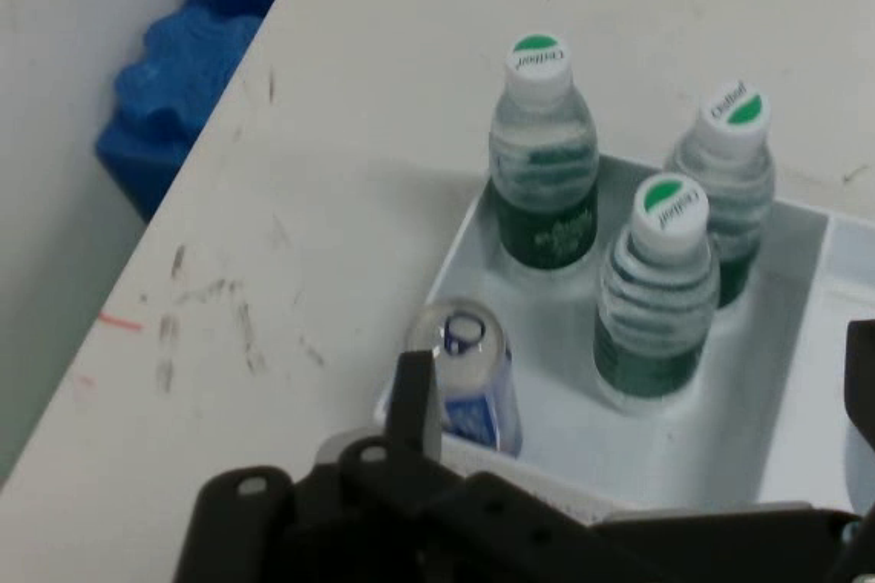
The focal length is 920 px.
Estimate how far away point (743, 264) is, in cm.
49.7
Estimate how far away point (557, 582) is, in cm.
9.8
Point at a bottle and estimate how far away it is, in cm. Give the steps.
Pixel: (543, 131)
Edge pixels: (491, 155), (596, 148)
Apparent span = sqrt((596 - 491)^2 + (155 - 148)^2) = 105 px
Physical span: about 5.6 cm
Depth = focal length * physical span / apparent span = 920 * 5.6 / 105 = 49.1 cm
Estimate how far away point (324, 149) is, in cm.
66.5
